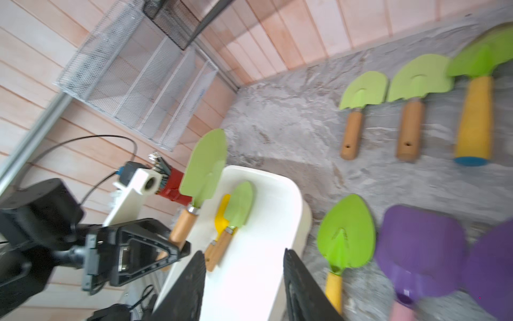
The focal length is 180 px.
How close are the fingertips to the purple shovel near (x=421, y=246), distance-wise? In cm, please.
21.8 cm, roughly.
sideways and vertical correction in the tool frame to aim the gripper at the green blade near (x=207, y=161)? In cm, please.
Aligning the claw with the green blade near (x=207, y=161) in gripper coordinates takes 5.4 cm to the left and 2.3 cm down.
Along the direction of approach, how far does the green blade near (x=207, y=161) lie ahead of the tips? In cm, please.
15.2 cm forward.
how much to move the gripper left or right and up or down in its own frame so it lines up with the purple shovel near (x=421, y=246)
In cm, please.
The alignment correction needed for the purple shovel near (x=421, y=246) in the tool frame is 18.9 cm to the right and 7.9 cm down.
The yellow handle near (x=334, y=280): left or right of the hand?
It's right for the yellow handle near (x=334, y=280).
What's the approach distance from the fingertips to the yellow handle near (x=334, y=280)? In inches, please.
Around 3.0 in to go.
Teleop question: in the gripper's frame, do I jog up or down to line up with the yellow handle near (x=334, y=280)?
In the gripper frame, pointing straight at the yellow handle near (x=334, y=280) requires the gripper to move down.
